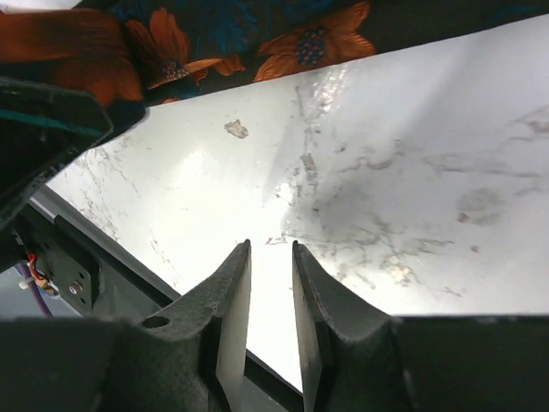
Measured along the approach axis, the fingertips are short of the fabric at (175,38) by 43 mm.
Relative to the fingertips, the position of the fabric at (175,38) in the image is higher.
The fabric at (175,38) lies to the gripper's left.
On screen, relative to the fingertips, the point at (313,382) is lower.
